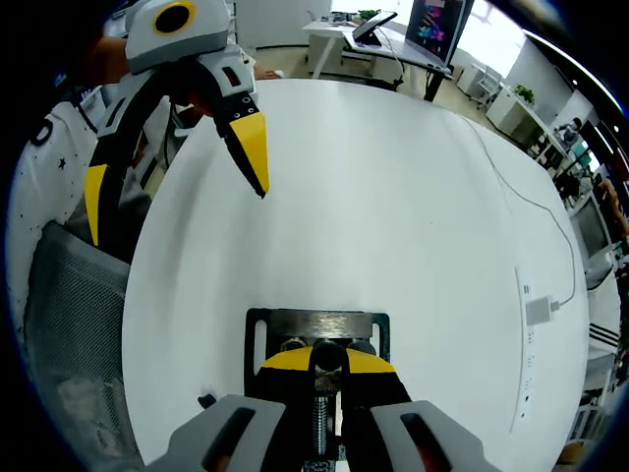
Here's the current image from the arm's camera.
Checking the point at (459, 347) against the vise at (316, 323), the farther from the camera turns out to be the point at (459, 347).
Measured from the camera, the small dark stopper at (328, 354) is 0.114 metres away.
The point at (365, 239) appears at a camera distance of 0.227 metres.
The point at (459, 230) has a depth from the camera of 0.247 metres.
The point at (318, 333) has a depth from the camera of 0.145 metres.
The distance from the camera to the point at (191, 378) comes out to 0.152 metres.
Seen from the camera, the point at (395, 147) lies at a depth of 0.294 metres.
